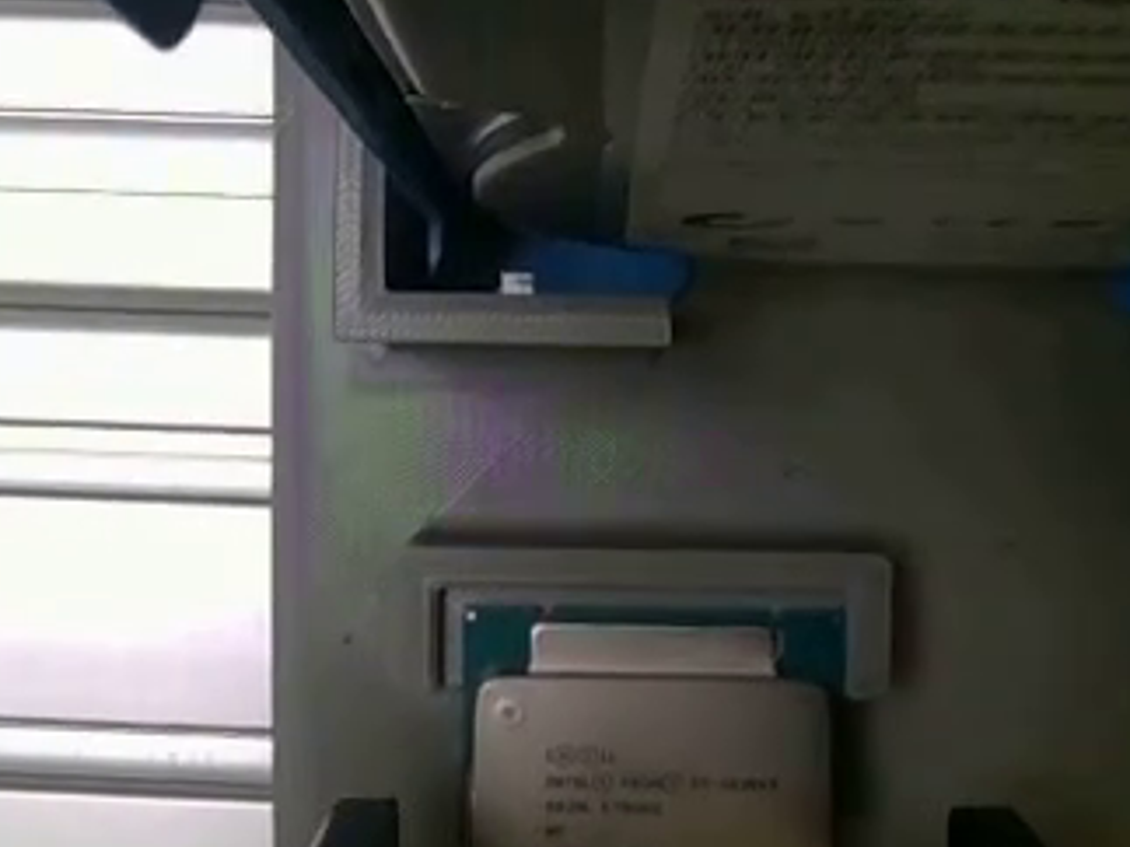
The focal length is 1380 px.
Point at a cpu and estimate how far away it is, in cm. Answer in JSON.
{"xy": [648, 834], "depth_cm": 16.0}
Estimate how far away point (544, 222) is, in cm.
12.7
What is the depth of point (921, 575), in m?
0.170
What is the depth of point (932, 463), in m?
0.170
